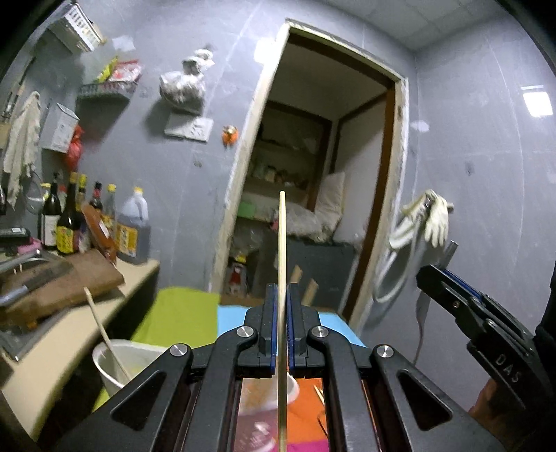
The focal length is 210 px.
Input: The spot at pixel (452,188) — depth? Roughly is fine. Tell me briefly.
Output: Roughly 68 cm.
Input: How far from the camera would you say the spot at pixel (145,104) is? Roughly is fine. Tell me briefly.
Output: 59 cm.
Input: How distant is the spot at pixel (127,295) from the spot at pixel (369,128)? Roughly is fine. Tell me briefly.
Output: Around 175 cm, point to point.
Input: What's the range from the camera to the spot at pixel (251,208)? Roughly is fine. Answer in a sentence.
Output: I'd say 193 cm.
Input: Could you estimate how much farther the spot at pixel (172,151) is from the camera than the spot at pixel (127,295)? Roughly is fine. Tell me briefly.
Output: 24 cm.
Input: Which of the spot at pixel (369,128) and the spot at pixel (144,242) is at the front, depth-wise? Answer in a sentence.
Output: It looks like the spot at pixel (144,242) is nearer.
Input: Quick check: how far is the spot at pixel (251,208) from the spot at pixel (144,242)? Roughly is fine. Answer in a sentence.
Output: It comes to 136 cm.
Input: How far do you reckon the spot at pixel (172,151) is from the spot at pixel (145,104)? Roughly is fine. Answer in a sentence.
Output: The distance is about 25 cm.
